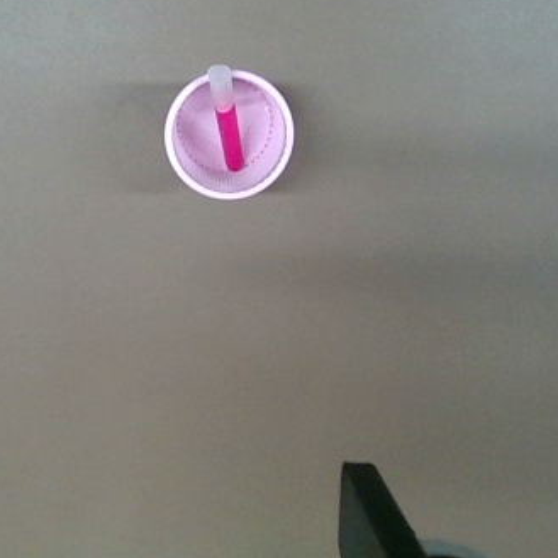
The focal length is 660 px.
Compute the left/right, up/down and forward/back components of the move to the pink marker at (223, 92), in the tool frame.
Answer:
right by 1.3 inches, up by 5.7 inches, forward by 11.6 inches
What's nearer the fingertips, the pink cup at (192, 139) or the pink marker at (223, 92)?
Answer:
the pink marker
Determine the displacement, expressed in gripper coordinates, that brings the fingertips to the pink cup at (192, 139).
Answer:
right by 0.5 inches, up by 4.8 inches, forward by 15.3 inches
